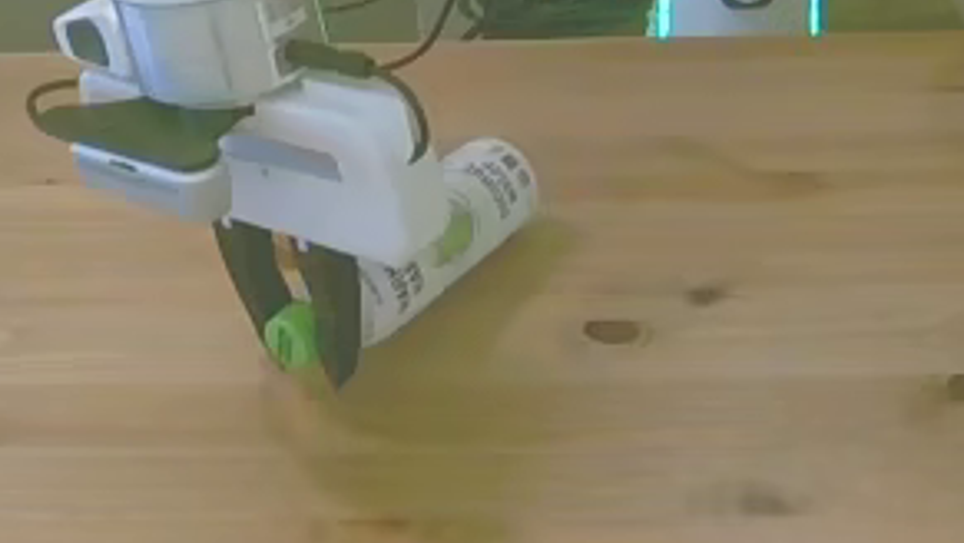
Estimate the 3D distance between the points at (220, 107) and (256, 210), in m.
0.059
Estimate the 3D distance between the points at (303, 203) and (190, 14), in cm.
10.0
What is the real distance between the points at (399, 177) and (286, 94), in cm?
6.0
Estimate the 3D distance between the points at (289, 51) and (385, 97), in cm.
5.2
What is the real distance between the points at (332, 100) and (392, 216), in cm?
5.5
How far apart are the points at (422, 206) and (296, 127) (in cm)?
6.4
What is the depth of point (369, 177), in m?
0.538
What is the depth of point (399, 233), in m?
0.548
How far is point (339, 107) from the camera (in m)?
0.533
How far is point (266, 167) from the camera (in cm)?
57.7
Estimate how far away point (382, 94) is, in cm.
53.2
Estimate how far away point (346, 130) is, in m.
0.533
